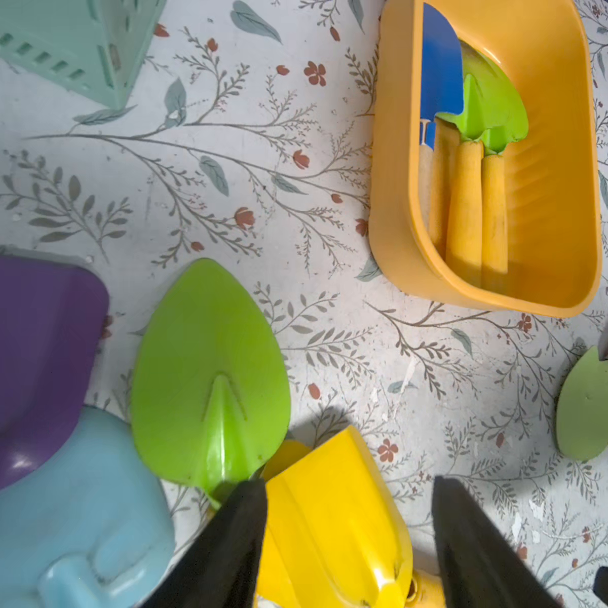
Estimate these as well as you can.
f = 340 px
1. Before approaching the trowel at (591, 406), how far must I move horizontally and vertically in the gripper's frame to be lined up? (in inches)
Right by 8.6 inches; down by 4.9 inches
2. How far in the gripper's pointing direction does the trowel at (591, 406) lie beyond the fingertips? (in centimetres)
Approx. 16.8 centimetres
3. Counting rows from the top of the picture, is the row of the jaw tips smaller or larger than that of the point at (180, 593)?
Smaller
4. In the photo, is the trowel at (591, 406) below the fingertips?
No
